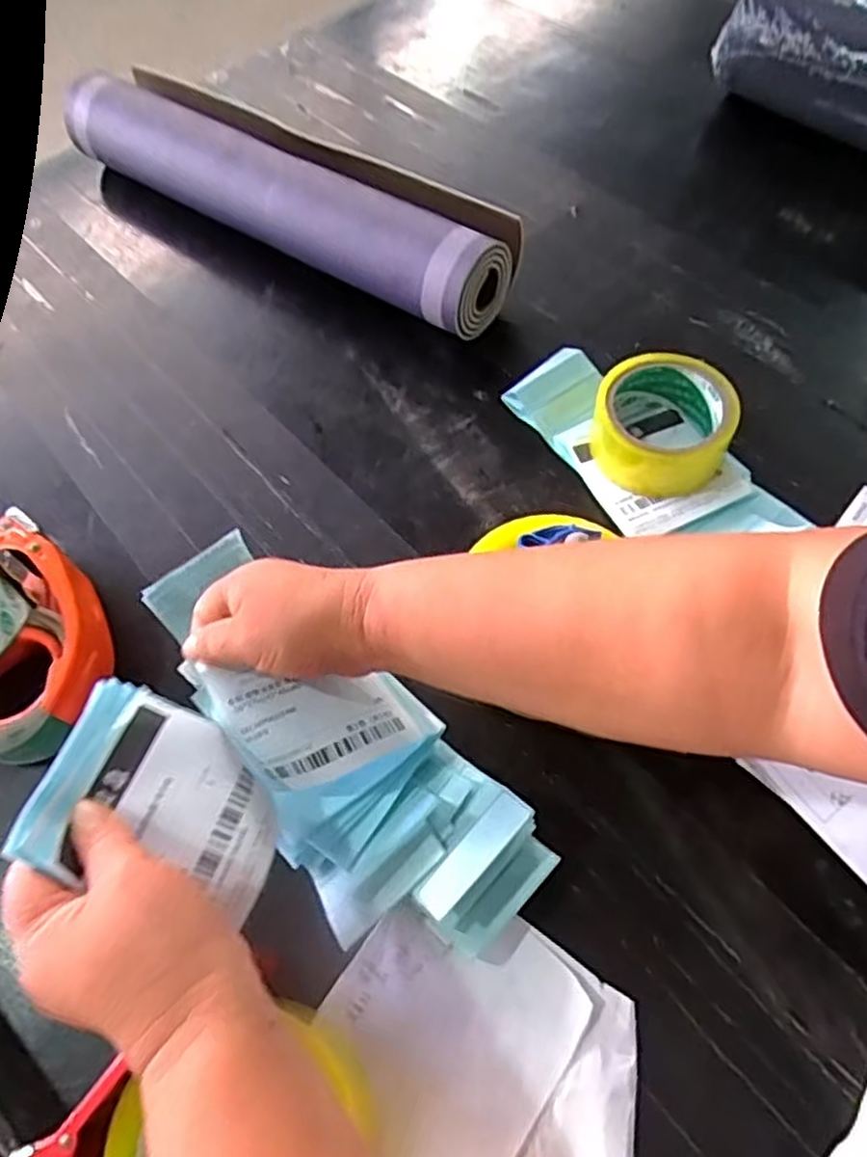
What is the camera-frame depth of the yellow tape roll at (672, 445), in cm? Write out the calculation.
Opposite edges: (590, 426), (739, 425)
Physical size across the view ~ 10.8 cm
Apparent size = sqrt((739 - 590)**2 + (426 - 425)**2) = 149 px
Focal length ~ 720 px
Distance from the camera = focal length * physical size / apparent size = 720 * 10.8 / 149 = 52.2 cm
